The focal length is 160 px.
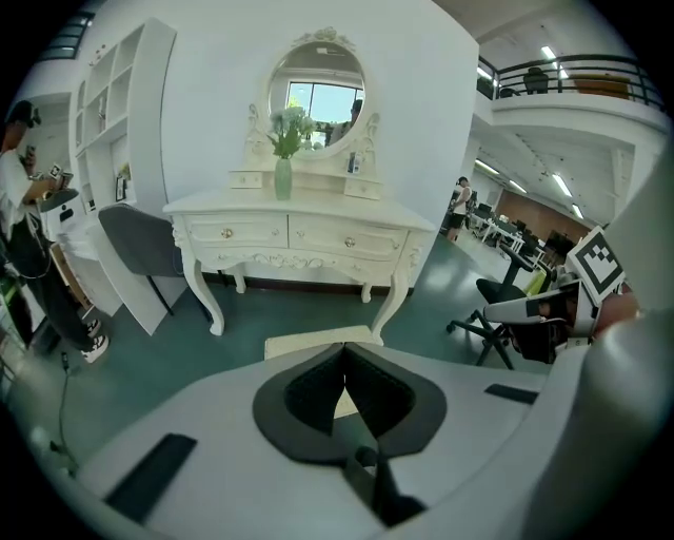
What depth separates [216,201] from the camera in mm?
438

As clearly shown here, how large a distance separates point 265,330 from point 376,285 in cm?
85.5

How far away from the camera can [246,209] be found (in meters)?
0.426

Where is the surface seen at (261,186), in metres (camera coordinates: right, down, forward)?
(-0.355, -0.369, 0.641)

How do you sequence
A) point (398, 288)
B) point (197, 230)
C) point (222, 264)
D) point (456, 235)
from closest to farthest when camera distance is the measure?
point (197, 230) → point (222, 264) → point (398, 288) → point (456, 235)

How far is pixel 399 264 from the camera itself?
59.2cm

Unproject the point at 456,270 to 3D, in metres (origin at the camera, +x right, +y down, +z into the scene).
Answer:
(1.628, 0.053, 1.924)

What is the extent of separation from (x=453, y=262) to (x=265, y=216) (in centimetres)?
258.2

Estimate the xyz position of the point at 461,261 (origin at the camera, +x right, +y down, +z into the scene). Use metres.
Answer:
(2.006, -0.093, 2.237)

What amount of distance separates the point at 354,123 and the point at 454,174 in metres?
0.674

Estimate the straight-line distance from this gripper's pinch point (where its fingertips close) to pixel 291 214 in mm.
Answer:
441

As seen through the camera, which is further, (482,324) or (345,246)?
(482,324)

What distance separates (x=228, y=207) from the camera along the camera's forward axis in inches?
16.16

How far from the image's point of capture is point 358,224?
18.47 inches

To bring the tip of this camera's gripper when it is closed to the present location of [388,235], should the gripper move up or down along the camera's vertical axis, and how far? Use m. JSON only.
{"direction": "up", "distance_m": 0.153}

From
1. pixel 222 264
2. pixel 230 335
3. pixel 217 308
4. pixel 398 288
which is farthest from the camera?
pixel 230 335

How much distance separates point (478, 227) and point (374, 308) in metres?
6.157

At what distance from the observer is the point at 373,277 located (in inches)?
23.10

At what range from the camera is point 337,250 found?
1.739 ft

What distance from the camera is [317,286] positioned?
1.184m

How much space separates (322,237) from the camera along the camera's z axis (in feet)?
1.663

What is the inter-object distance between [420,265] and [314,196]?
3.175 feet

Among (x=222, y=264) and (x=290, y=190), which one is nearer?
(x=290, y=190)

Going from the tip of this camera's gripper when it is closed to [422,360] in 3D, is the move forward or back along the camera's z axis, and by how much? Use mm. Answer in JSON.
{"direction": "back", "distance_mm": 40}

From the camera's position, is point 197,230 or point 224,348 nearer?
point 197,230

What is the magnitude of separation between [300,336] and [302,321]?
1.846ft

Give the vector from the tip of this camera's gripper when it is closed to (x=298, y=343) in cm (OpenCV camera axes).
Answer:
(-13.2, 18.0, 33.9)
